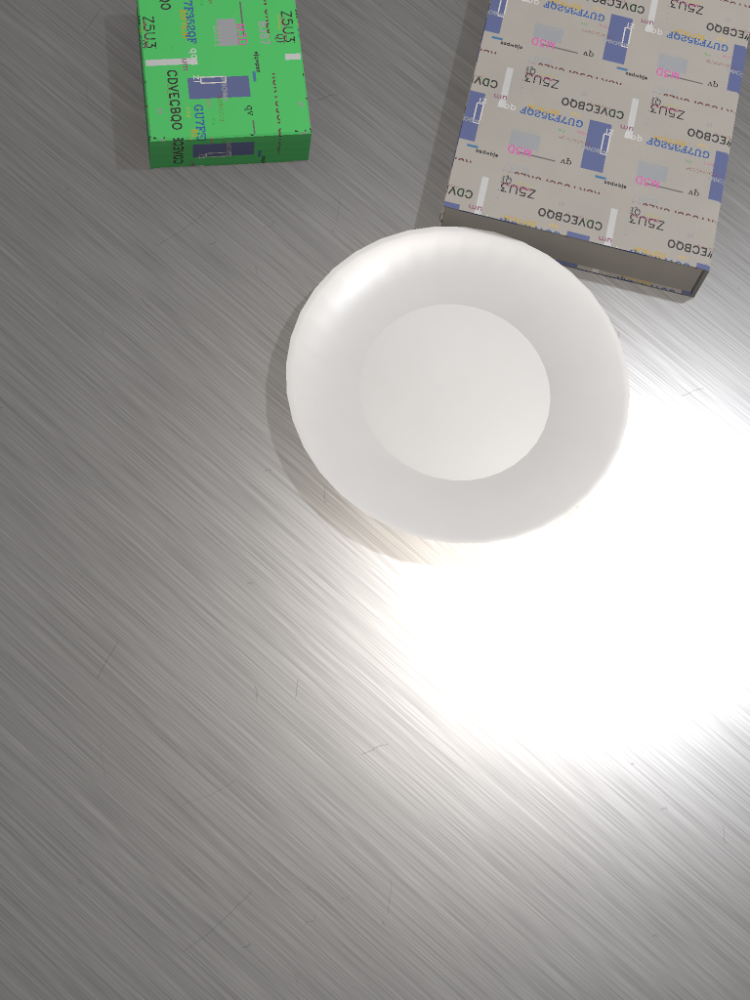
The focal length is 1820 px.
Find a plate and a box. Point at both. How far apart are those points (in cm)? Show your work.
Plate: at (457, 385), depth ≈ 83.8 cm
Box: at (223, 82), depth ≈ 85.6 cm
Offset in the image plane ≈ 18.1 cm
Depth offset = 85.6 − 83.8 = 1.8 cm
Straight-line distance = √(offset in the image plane² + depth offset²) = √(18.1² + 1.8²) = 18.2 cm
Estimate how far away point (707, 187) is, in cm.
86.0
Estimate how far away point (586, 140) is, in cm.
86.3
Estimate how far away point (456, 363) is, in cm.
84.1
